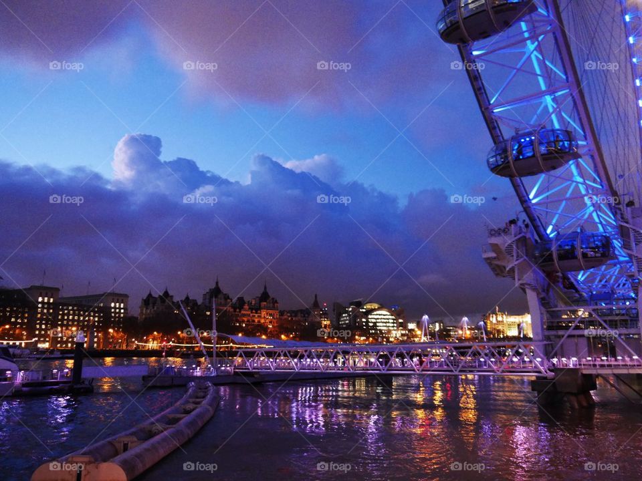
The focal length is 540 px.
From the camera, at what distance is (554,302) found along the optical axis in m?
47.4

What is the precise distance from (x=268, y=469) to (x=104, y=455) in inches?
208

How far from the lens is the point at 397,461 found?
64.0 ft

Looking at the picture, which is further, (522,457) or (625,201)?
(625,201)

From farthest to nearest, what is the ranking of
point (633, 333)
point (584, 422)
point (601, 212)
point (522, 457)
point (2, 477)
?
1. point (601, 212)
2. point (633, 333)
3. point (584, 422)
4. point (522, 457)
5. point (2, 477)

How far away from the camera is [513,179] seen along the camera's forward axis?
144 feet

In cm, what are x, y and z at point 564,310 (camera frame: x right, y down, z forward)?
(2288, 662, 5050)

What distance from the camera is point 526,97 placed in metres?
37.2

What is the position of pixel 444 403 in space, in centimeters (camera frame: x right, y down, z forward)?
(937, 1241, 4084)

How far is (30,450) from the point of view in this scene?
67.2 feet

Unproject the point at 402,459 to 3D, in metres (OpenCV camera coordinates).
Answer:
(3.04, 8.12, 19.94)

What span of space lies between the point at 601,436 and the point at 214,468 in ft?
61.8

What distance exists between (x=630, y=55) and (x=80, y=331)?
153 feet

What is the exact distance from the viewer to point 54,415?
30719 millimetres

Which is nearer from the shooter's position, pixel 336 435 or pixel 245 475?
pixel 245 475

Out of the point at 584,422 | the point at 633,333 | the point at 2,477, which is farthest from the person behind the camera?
the point at 633,333

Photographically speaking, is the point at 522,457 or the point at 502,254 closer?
the point at 522,457

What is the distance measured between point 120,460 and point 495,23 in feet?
92.7

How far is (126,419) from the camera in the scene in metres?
29.7

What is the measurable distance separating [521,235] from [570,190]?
236 inches

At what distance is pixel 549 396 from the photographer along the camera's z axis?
39.2 metres

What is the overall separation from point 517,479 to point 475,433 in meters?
9.44

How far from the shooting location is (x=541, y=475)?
17.7 metres
